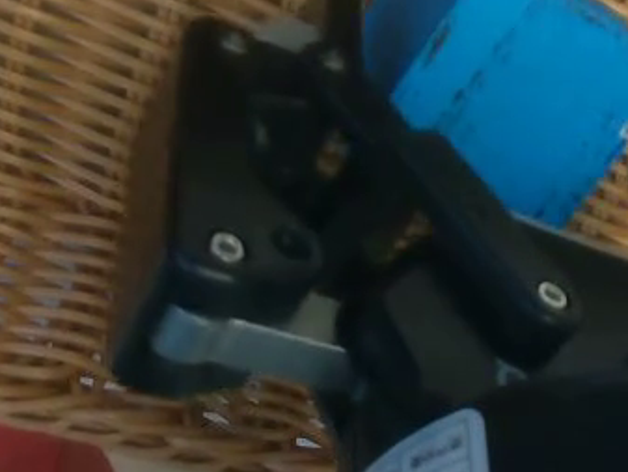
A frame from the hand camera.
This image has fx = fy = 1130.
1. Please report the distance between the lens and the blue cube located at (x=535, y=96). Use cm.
approximately 22.1cm
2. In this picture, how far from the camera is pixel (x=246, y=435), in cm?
approximately 27.5cm
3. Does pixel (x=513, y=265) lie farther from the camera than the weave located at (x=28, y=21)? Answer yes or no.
no
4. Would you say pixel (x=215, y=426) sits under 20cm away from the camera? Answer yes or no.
no
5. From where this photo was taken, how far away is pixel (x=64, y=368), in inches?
approximately 10.5in
